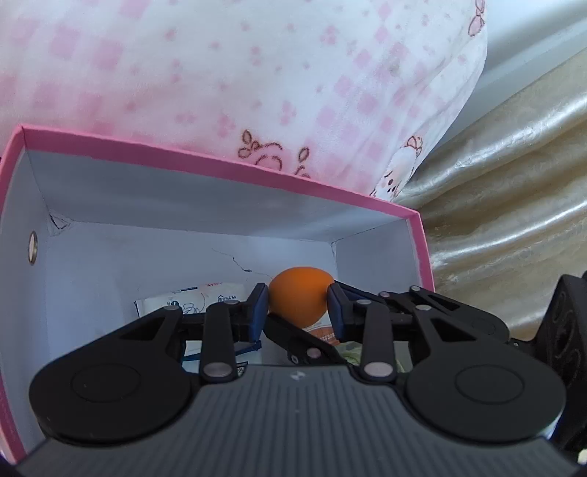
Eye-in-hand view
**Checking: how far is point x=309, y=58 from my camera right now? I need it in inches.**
6.3 inches.

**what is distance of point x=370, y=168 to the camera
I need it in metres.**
0.253 metres.

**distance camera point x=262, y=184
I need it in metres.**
0.139 metres.

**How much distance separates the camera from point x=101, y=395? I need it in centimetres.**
4.2 centimetres.

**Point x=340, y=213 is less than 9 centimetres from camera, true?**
No.

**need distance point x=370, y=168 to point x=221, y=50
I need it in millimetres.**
175 millimetres.

